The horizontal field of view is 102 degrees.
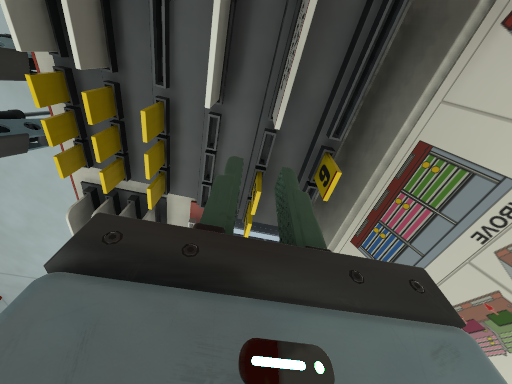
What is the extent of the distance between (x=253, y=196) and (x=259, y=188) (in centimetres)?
2.5

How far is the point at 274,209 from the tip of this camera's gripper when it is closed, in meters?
0.16

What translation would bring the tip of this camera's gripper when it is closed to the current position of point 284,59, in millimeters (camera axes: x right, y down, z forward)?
(24, -110, 41)

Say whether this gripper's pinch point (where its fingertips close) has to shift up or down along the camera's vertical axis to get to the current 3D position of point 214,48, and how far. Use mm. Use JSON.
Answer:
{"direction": "up", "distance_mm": 102}

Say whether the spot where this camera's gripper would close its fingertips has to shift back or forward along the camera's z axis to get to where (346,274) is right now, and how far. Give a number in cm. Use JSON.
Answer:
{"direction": "back", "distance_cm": 8.8}

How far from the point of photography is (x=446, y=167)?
175 mm

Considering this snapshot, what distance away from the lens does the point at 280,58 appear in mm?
203

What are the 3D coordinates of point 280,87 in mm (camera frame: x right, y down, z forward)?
(24, -103, 205)

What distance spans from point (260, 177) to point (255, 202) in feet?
0.11

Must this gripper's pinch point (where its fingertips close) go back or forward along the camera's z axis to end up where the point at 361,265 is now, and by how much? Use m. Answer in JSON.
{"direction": "back", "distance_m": 0.084}

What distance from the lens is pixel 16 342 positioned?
3.5 centimetres

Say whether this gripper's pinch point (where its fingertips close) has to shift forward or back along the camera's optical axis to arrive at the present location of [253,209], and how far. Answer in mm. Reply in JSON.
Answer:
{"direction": "forward", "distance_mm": 87}

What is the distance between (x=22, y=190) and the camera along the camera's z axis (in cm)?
140.1

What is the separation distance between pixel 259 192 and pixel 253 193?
3.5 cm

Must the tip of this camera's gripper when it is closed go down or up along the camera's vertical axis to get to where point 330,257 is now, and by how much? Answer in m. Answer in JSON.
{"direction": "down", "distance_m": 0.035}

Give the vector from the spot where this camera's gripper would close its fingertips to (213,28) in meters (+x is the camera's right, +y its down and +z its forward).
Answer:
(-0.035, -0.112, 0.008)

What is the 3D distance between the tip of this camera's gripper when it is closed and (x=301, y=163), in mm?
127

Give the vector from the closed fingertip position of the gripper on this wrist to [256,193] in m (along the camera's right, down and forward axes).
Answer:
(-0.002, 0.015, 0.075)

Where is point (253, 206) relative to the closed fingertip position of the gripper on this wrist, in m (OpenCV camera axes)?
(-0.006, 0.030, 0.084)

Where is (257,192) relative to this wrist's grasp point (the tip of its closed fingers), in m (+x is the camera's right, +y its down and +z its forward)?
(-0.001, 0.014, 0.074)
